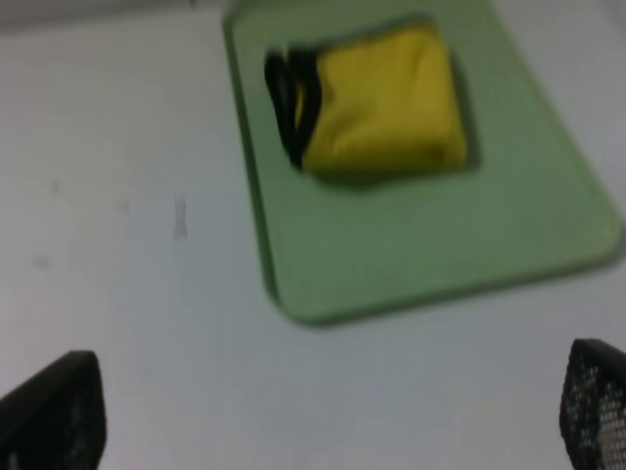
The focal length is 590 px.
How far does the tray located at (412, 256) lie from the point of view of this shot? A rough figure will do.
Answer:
That's 46 cm.
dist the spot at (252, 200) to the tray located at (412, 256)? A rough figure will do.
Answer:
Roughly 14 cm in a straight line.
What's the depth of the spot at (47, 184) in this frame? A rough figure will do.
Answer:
Estimated at 52 cm.
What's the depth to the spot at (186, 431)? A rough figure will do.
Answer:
Depth: 38 cm.
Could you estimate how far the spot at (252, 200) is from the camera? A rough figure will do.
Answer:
The spot at (252, 200) sits about 50 cm away.
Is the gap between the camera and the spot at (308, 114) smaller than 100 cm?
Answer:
Yes.
